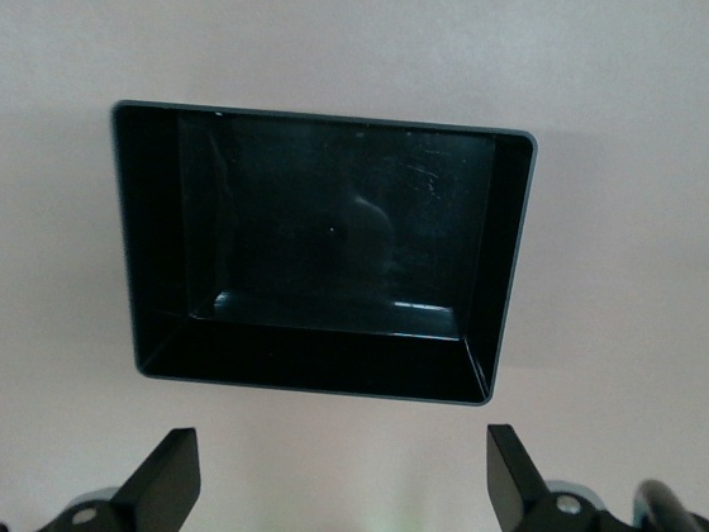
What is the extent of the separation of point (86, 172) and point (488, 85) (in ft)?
1.29

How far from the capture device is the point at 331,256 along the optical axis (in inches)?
19.56

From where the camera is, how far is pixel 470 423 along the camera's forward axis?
21.71 inches

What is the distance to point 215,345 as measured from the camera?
0.48 metres

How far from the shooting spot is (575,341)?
19.92 inches

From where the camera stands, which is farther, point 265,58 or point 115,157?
point 265,58

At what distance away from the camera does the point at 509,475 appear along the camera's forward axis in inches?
4.75

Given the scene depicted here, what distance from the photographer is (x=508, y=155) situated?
0.41m

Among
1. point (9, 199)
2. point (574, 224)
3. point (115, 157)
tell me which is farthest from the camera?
point (9, 199)

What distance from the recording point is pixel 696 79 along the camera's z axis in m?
0.41

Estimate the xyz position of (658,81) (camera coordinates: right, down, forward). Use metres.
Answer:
(0.268, -0.162, 0.413)

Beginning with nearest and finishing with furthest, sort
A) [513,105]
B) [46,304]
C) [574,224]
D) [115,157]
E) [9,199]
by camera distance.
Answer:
[115,157], [513,105], [574,224], [9,199], [46,304]

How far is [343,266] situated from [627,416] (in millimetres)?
357

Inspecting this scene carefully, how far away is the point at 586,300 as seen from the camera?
490mm

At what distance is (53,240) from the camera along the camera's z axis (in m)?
0.52

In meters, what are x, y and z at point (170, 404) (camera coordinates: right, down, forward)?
(-0.212, 0.160, 0.575)

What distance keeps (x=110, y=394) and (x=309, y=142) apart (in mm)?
374

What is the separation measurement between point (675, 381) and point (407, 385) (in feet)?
1.01

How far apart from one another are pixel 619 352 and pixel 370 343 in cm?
26.5

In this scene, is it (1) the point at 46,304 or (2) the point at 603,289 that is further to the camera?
(1) the point at 46,304

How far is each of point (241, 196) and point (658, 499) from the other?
0.42 meters

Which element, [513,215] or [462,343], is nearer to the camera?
[513,215]

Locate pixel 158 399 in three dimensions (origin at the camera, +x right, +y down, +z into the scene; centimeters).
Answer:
(-22.4, 15.3, 57.3)
